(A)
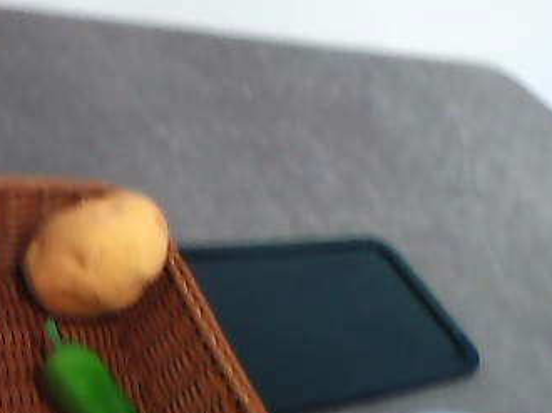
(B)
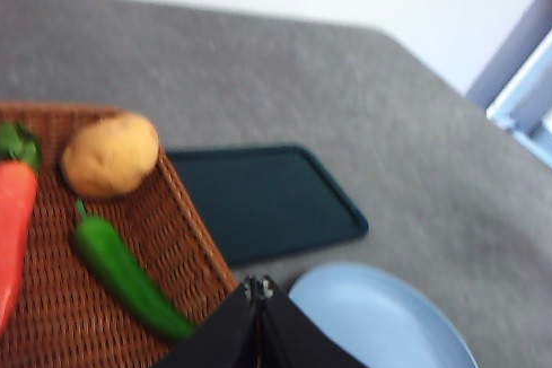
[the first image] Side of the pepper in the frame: left.
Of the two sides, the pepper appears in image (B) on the left.
